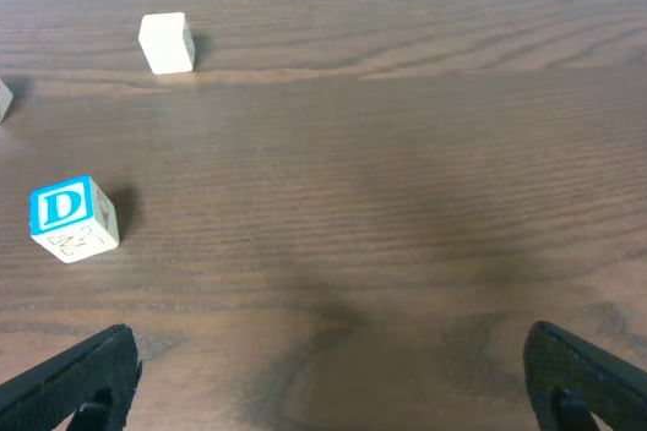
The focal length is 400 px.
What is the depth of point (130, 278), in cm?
20.8
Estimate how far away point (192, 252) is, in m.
0.22
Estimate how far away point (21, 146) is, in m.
0.26
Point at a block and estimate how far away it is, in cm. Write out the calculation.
Location: (71, 206)
Edges: (59, 182), (84, 258)
Apparent size = sqrt((84 - 59)^2 + (258 - 182)^2) = 80 px
Physical size ≈ 4.1 cm
Distance from the camera = focal length * physical size / apparent size = 400 * 4.1 / 80 = 20.5 cm
